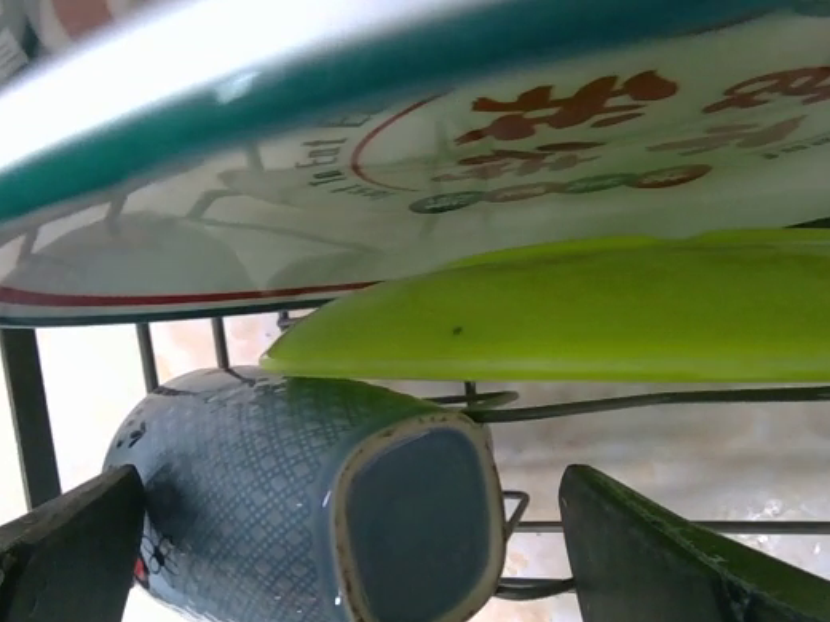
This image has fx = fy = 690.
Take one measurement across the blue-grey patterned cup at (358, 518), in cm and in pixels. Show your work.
Actual size ≈ 7.3 cm
Edges: (147, 494), (502, 536)
Size in pixels = sqrt((502 - 147)^2 + (536 - 494)^2) = 357 px
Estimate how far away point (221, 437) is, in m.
0.14
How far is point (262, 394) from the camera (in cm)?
14.0
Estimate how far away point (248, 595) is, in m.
0.13
